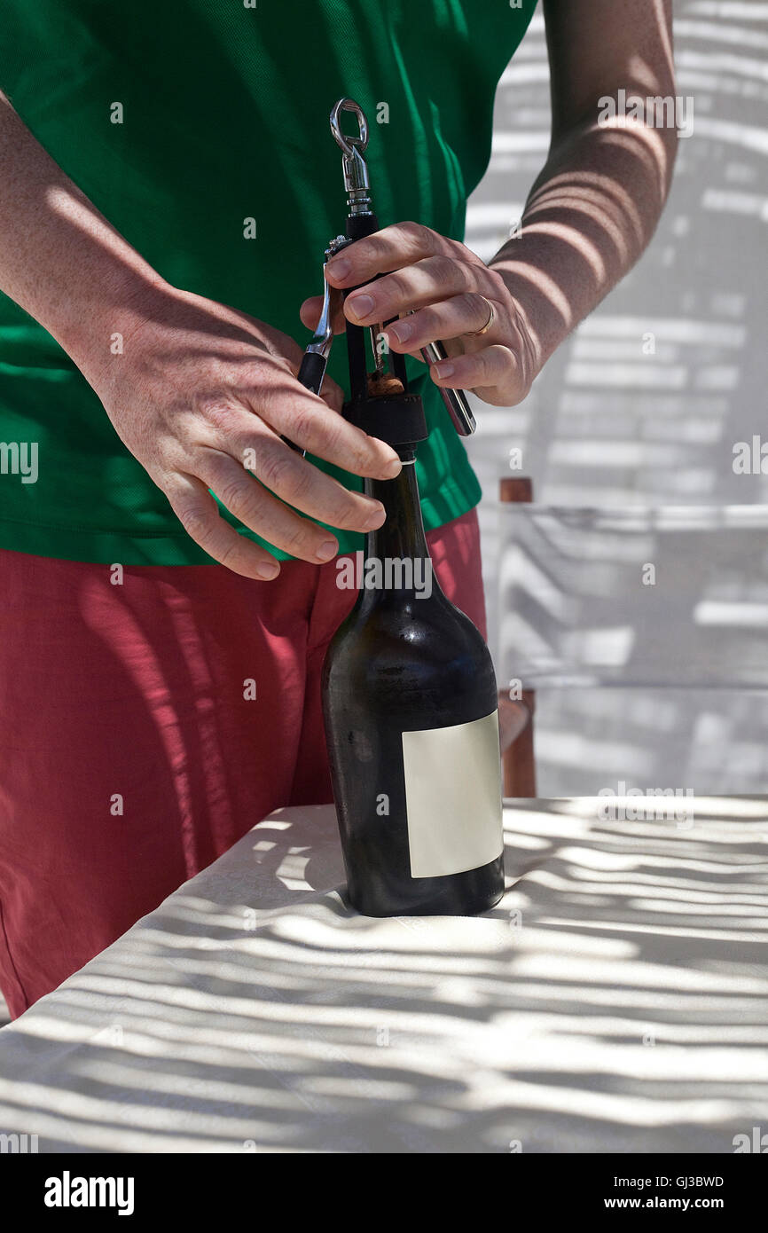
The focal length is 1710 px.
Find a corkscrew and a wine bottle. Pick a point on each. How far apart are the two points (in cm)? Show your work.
Corkscrew: pixel (376, 385), depth ≈ 94.2 cm
Wine bottle: pixel (411, 729), depth ≈ 92.5 cm
Offset in the image plane ≈ 18.9 cm
Depth offset = 94.2 - 92.5 = 1.7 cm
Total distance = √(offset in the image plane² + depth offset²) = √(18.9² + 1.7²) = 19.0 cm
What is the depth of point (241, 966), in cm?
92.9
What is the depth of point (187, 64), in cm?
109.3
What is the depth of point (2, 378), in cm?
115.0
